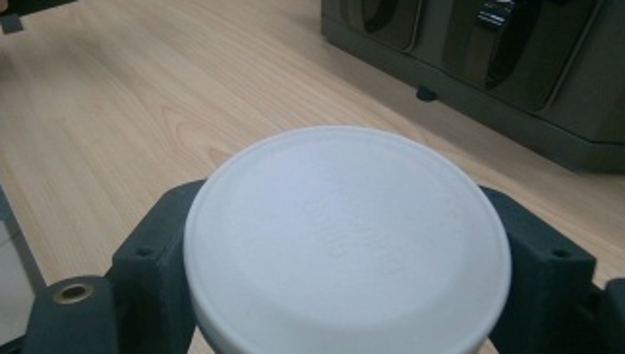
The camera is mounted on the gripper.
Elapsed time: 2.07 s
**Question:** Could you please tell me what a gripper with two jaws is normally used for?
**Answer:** It is normally used for grasping and holding objects.

**Question:** Say how much deeper point (68, 215) sits than point (285, 242). (Unit: cm)
**Answer:** 22.2

**Question:** Distance of the lid @ (347, 248) from the lens? (Unit: cm)
**Answer:** 7.5

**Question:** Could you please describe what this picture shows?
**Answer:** A round white object sits between the dark jaws of a gripper, above a light wood-grain table with a dark appliance with handles in the background.

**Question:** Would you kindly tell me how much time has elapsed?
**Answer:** The elapsed time is 2.07 s.

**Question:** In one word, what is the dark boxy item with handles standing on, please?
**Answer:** Table

